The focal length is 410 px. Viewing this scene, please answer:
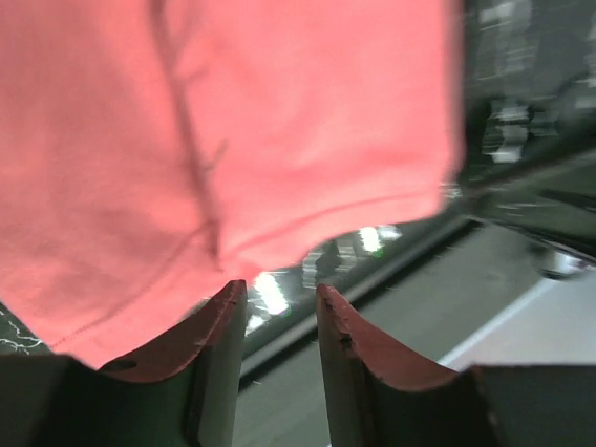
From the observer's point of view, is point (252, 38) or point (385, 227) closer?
point (252, 38)

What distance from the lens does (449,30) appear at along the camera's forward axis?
0.223m

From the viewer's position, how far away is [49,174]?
5.97 inches

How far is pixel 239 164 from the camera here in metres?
0.180

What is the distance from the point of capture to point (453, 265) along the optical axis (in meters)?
0.321

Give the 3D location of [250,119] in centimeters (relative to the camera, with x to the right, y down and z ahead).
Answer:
(-2.0, -4.5, 17.6)

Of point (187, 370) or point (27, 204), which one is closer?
point (187, 370)

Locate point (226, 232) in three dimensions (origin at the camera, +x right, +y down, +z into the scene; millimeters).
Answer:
(-33, 4, 188)

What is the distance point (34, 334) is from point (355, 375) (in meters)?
0.175

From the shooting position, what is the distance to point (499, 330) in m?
0.404

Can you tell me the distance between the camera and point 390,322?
0.311 m

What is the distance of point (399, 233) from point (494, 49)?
0.410 feet

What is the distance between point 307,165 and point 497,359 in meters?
0.354

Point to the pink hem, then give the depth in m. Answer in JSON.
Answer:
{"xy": [251, 254], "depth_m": 0.200}

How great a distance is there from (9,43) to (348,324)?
14.5 cm

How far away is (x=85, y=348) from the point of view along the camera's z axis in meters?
0.183

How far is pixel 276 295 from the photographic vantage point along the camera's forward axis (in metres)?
0.245

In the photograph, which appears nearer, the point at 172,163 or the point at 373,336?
the point at 373,336
